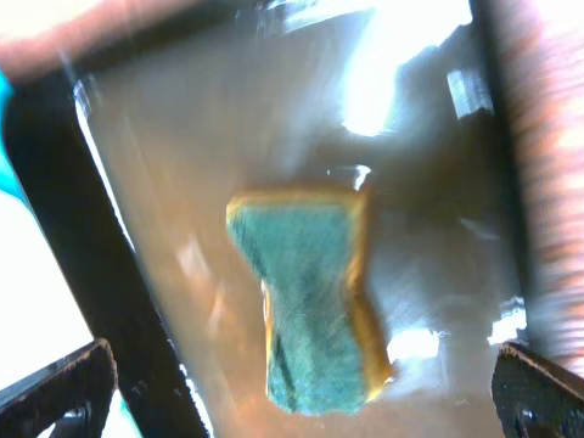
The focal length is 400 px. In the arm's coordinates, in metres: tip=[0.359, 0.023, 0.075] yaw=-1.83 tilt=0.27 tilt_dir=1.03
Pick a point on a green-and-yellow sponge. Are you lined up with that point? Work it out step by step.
Green-and-yellow sponge: pixel (312, 304)
Going straight down, the gripper lands at: (344, 256)
Offset right in the image ≈ -0.011 m
Offset up in the image ≈ -0.021 m
Image right, in the arm's axes = (cos(yaw), sin(yaw)) = (cos(-1.83), sin(-1.83)) = (-0.256, -0.967)
Image up, in the arm's axes = (-sin(yaw), cos(yaw)) = (0.967, -0.256)
Move = offset right × image right + offset up × image up = -0.011 × (-0.256, -0.967) + (-0.021) × (0.967, -0.256) = (-0.017, 0.016) m
Target = tip + move = (0.359, 0.023) + (-0.017, 0.016) = (0.342, 0.039) m
Length of the move = √((-0.017)² + 0.016²) = 0.023 m
Lined up (within 0.02 m)? 0.023 ≥ 0.02, so no
